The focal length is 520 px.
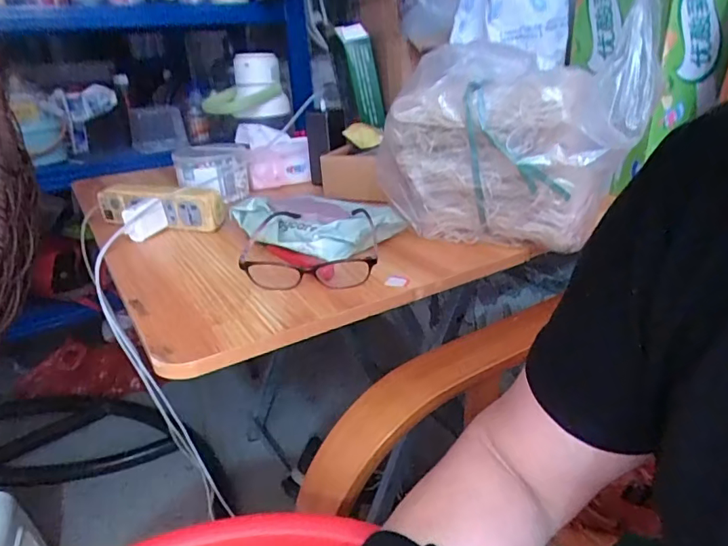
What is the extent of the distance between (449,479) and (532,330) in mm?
313

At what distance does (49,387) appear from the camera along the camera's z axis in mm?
1470

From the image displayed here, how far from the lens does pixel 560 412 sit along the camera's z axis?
1.050 feet

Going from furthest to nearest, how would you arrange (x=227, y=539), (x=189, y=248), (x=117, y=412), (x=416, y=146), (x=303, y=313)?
(x=117, y=412) > (x=189, y=248) > (x=416, y=146) > (x=303, y=313) > (x=227, y=539)

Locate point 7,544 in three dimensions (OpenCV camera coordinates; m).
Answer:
(-0.603, 0.459, 0.873)

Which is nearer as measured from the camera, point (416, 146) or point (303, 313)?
point (303, 313)

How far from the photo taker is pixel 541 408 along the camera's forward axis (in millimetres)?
333

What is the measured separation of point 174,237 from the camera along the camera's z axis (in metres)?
0.719

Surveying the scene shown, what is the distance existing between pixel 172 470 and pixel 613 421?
1137 millimetres

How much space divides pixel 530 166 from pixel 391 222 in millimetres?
171

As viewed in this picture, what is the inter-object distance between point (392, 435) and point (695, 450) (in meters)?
0.324

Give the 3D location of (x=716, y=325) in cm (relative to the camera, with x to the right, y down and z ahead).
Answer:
(15.4, 2.3, 22.5)

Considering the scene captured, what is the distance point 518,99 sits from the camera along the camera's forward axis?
537mm

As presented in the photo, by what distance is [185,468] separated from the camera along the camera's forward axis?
1188 millimetres

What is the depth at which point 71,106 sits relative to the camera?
6.021ft

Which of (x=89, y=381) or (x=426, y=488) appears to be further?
(x=89, y=381)

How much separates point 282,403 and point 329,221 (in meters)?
0.862

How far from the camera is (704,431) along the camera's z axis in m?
0.230

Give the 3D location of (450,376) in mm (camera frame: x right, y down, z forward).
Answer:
(94, 112, 560)

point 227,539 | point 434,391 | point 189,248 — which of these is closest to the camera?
point 227,539

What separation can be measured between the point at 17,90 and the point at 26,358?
3.184 feet

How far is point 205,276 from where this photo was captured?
22.90 inches

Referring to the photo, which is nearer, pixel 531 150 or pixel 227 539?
pixel 227 539
